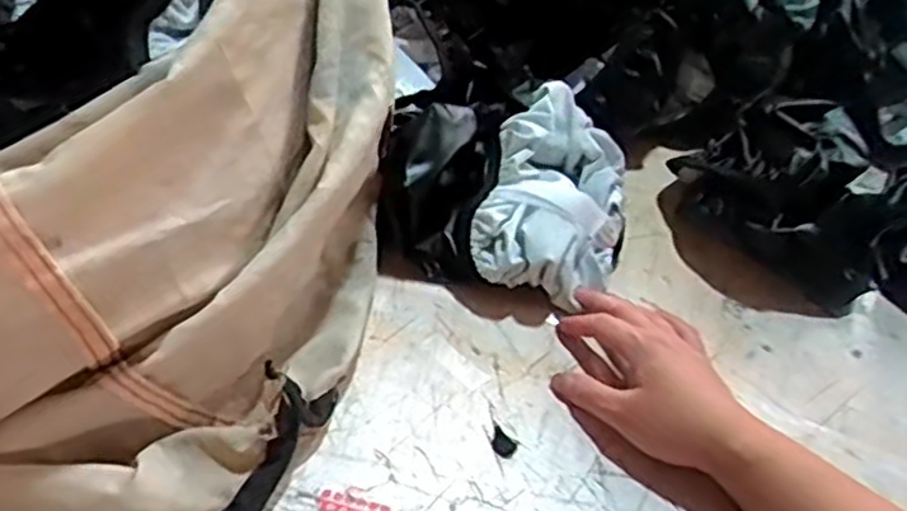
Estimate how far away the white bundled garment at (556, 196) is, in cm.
66.4
